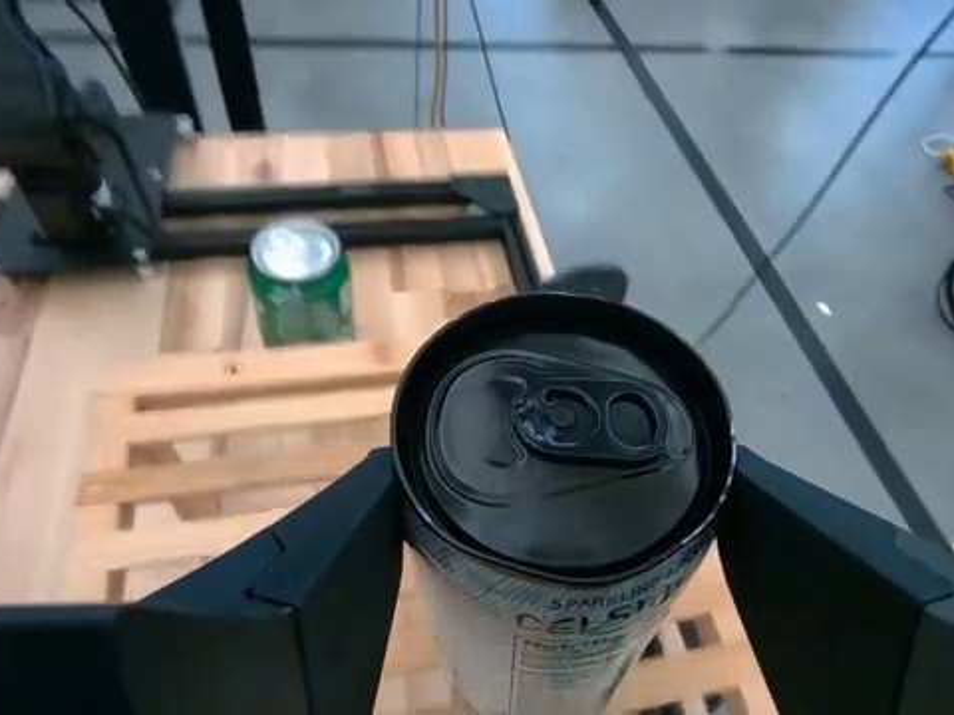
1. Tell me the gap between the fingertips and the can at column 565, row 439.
1.4 centimeters
